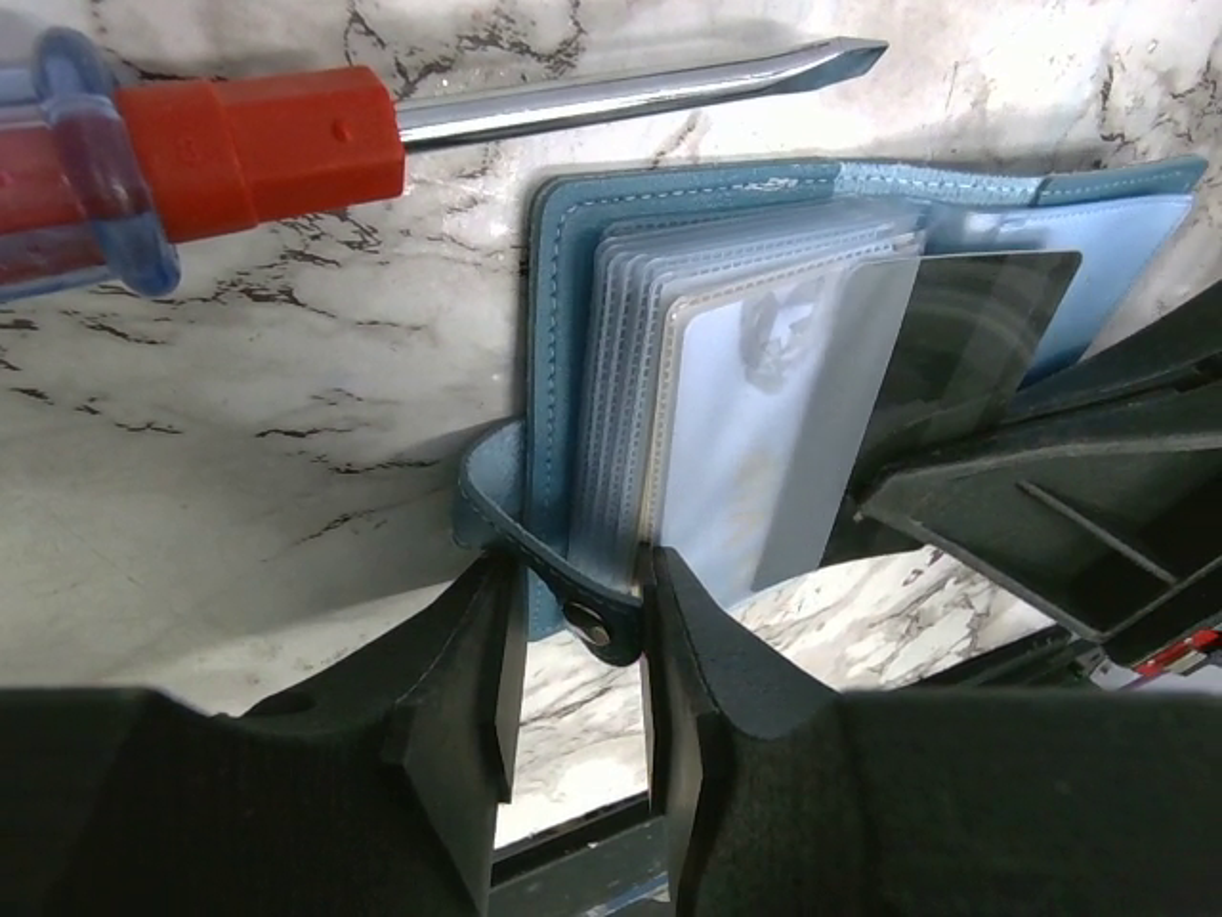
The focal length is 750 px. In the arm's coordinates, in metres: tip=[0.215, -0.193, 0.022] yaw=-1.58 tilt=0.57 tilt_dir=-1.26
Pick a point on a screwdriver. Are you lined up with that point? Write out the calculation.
Screwdriver: at (117, 172)
Going straight down, the gripper lands at: (583, 562)
Gap right in the image ≈ -0.050 m
Gap up in the image ≈ 0.089 m
Image right, in the arm's axes = (cos(yaw), sin(yaw)) = (cos(-1.58), sin(-1.58)) = (-0.009, -1.000)
Image up, in the arm's axes = (-sin(yaw), cos(yaw)) = (1.000, -0.009)
Move = gap right × image right + gap up × image up = -0.050 × (-0.009, -1.000) + 0.089 × (1.000, -0.009) = (0.089, 0.049) m
Target = tip + move = (0.215, -0.193) + (0.089, 0.049) = (0.304, -0.144) m
Distance to move = √(0.089² + 0.049²) = 0.102 m
Lined up (within 0.02 m)? 0.102 ≥ 0.02, so no
